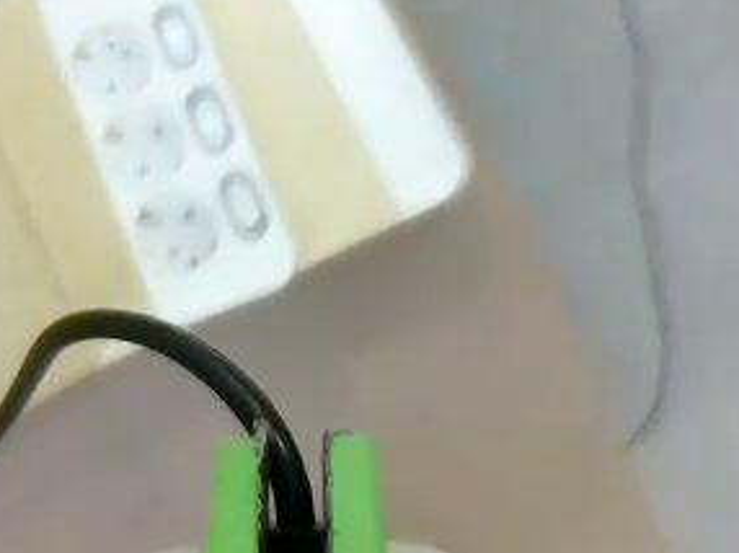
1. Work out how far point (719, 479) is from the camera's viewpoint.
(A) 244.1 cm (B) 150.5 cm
(B) 150.5 cm
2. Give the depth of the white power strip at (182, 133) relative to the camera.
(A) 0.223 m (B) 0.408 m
(B) 0.408 m
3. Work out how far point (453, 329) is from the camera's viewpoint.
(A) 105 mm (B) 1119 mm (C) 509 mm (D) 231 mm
(C) 509 mm
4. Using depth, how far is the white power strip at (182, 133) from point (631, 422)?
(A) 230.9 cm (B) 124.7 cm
(B) 124.7 cm
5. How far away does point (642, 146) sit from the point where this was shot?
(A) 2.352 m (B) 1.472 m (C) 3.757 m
(B) 1.472 m
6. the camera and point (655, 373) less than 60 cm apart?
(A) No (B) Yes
(A) No
